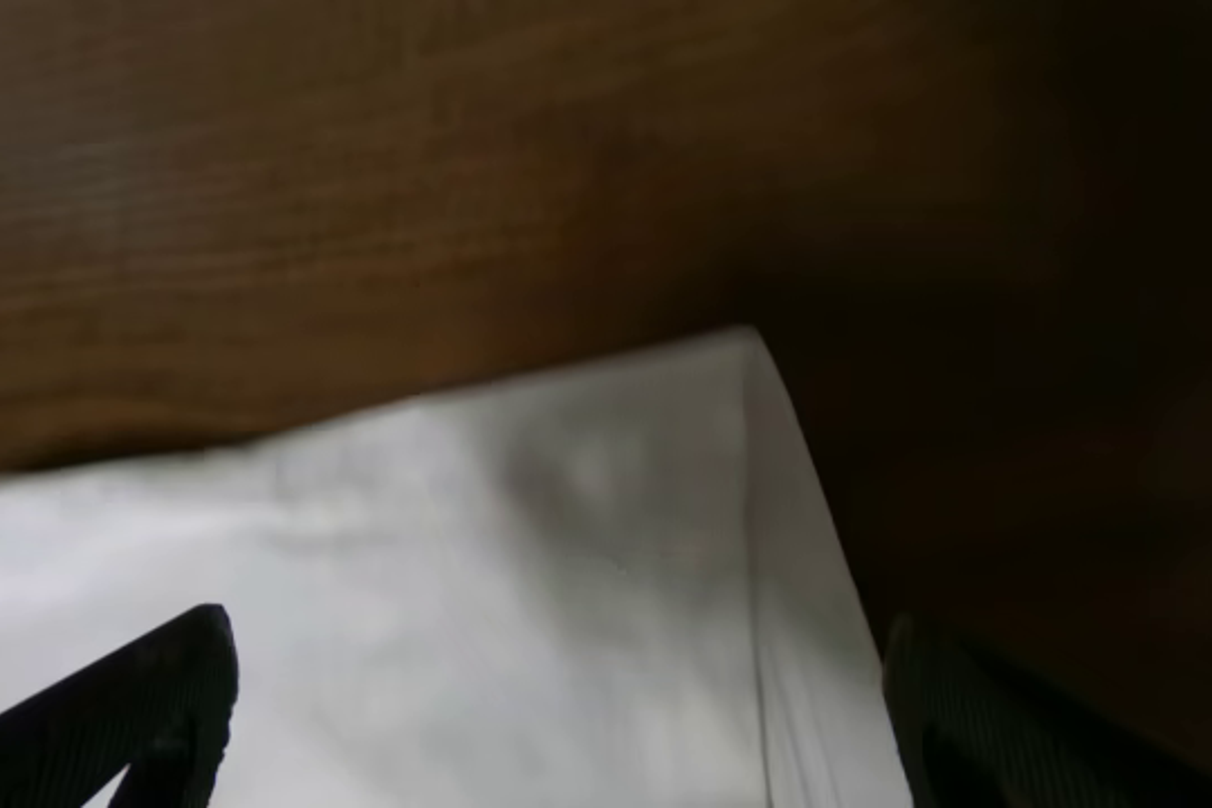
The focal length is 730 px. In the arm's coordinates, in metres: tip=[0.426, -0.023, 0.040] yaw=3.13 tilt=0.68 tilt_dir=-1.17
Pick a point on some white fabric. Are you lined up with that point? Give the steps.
White fabric: pixel (476, 553)
Where the gripper would land if lowered straight down: (634, 625)
Gap right in the picture ≈ -0.033 m
Gap up in the picture ≈ 0.014 m
Picture right, in the arm's axes = (cos(yaw), sin(yaw)) = (cos(3.13), sin(3.13)) = (-1.000, 0.012)
Picture up, in the arm's axes = (-sin(yaw), cos(yaw)) = (-0.012, -1.000)
Move = gap right × picture right + gap up × picture up = -0.033 × (-1.000, 0.012) + 0.014 × (-0.012, -1.000) = (0.033, -0.014) m
Goal = tip + move = (0.426, -0.023) + (0.033, -0.014) = (0.459, -0.037) m
Length of the move = √(0.033² + (-0.014)²) = 0.036 m
Lined up (within 0.02 m)? 0.036 ≥ 0.02, so no
